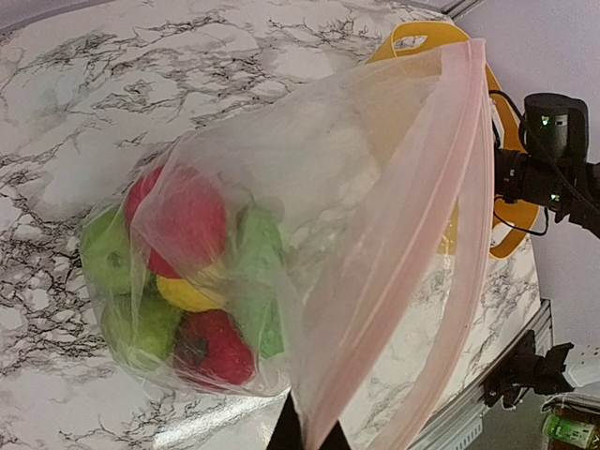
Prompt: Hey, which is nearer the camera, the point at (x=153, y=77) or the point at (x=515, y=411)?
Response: point at (x=153, y=77)

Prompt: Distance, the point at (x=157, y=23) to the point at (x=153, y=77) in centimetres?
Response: 8

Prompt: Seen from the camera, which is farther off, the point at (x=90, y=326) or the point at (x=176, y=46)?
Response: point at (x=176, y=46)

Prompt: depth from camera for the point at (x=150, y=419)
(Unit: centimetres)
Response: 26

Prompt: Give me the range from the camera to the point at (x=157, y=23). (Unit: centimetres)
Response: 30

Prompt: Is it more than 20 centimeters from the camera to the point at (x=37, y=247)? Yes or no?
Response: yes

